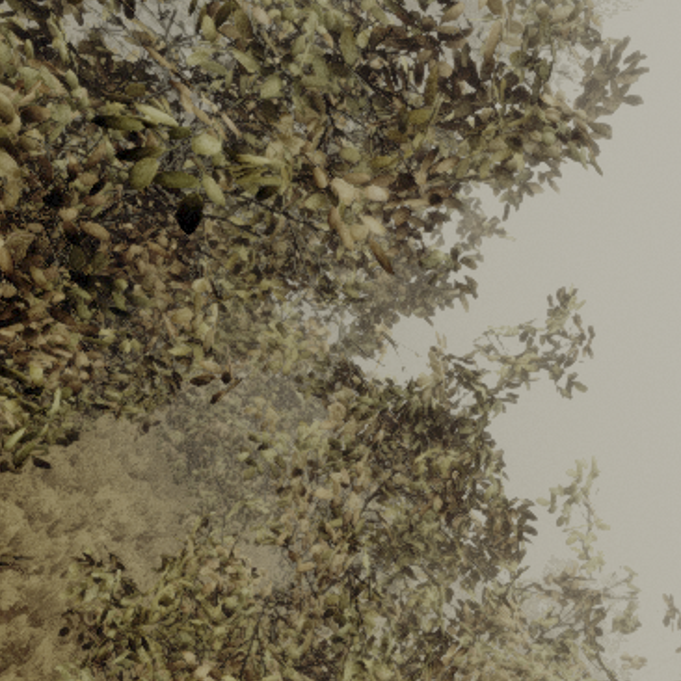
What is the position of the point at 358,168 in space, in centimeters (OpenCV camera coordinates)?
(12, -101, 366)

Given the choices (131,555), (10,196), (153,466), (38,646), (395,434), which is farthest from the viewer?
(153,466)

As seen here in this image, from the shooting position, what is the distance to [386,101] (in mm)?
3480

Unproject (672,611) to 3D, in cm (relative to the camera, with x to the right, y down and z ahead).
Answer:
(350, 285, 582)

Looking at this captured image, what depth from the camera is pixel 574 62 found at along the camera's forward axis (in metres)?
17.0

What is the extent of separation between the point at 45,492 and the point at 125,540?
1.67 meters

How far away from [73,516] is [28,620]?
1.73 meters

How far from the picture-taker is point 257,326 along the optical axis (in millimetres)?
6818

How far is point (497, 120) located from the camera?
130 inches

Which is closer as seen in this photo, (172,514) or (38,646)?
(38,646)

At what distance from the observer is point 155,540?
30.8 feet

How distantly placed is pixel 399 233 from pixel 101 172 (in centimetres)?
218

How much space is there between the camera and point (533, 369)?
14.3ft

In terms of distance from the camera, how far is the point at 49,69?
3.92 meters

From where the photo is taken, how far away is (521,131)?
10.2 ft

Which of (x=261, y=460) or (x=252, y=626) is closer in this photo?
(x=252, y=626)

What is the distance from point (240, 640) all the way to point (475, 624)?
2.08m

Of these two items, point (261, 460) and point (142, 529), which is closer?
point (142, 529)

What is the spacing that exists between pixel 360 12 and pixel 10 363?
12.4 ft

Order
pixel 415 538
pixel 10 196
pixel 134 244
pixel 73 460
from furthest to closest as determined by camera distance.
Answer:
pixel 73 460
pixel 415 538
pixel 134 244
pixel 10 196

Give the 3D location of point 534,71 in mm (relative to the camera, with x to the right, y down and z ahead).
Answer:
(933, -1266, 2892)

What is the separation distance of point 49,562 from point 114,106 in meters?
5.86

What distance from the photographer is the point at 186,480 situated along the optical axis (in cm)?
1060
